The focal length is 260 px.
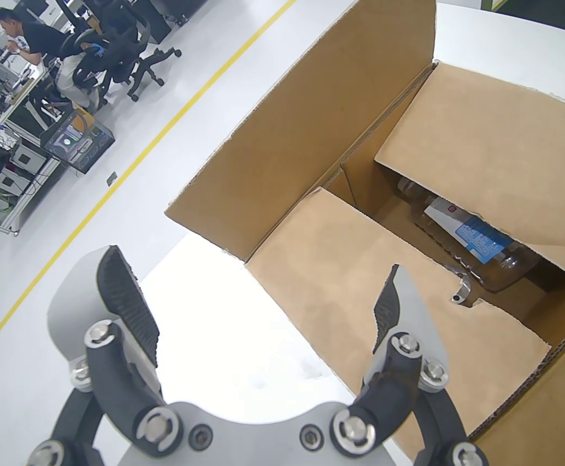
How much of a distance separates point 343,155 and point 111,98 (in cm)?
351.7

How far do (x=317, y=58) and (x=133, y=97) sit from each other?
9.599 feet

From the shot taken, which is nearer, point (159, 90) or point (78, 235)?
point (78, 235)

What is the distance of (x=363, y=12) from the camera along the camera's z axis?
0.21 meters

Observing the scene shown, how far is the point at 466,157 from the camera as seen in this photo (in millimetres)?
267

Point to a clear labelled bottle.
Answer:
(471, 241)

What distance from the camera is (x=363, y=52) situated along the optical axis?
0.757 ft

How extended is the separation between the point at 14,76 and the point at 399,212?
3.62 meters

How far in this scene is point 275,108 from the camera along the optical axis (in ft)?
0.69

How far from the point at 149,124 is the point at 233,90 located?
2.759 ft

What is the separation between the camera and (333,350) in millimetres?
214

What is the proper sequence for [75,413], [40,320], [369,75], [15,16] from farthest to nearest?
1. [15,16]
2. [40,320]
3. [369,75]
4. [75,413]

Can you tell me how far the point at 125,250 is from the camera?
161.0 cm

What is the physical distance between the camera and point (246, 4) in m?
2.36

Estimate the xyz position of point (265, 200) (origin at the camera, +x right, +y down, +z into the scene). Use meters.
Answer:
(-0.017, -0.032, 0.257)

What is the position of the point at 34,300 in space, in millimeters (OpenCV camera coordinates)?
(-1989, 533, 1825)

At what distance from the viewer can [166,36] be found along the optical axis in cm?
287.3

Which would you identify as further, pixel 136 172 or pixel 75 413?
pixel 136 172
